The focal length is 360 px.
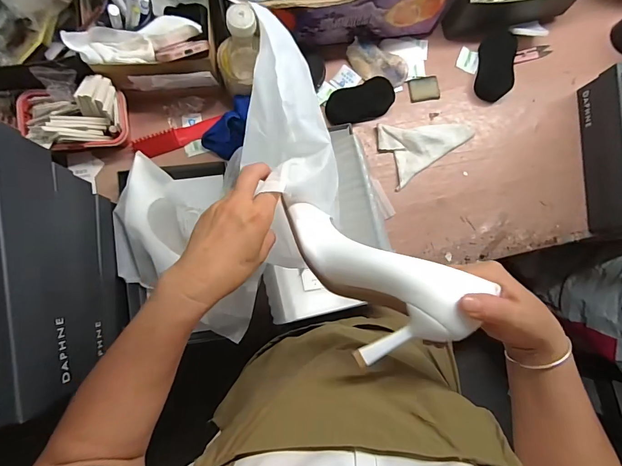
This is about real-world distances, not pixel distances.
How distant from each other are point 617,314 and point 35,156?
109.0 cm

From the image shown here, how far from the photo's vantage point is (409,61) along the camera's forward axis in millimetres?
714

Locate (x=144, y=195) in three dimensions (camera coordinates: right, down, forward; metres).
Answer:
(-0.267, -0.059, 0.586)

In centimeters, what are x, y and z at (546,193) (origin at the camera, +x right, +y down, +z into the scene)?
(46.7, -7.7, 70.2)

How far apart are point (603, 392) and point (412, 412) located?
3.123 feet

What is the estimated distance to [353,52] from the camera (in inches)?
26.74

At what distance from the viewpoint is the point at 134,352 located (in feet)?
1.018

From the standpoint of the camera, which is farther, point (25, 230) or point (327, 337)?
point (327, 337)

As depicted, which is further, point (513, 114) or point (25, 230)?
point (513, 114)

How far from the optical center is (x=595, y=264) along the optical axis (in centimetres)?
86.5

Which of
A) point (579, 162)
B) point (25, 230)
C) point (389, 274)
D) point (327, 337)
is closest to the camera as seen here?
point (389, 274)

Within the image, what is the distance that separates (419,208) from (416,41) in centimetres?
33.8

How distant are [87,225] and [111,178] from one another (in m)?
0.165

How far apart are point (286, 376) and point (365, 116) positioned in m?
0.476

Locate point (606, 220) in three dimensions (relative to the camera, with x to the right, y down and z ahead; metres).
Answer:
(0.563, -0.023, 0.671)

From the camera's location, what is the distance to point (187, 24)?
58.2 centimetres

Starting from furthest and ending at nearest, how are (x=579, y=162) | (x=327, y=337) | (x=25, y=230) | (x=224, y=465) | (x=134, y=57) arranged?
(x=579, y=162)
(x=134, y=57)
(x=327, y=337)
(x=25, y=230)
(x=224, y=465)

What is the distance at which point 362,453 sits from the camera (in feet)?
0.848

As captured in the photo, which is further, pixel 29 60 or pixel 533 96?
pixel 533 96

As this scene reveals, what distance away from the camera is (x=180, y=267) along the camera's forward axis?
312mm

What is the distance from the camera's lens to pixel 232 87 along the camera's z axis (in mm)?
642

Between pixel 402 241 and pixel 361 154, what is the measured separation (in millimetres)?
187

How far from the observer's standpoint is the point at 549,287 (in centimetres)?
93.6
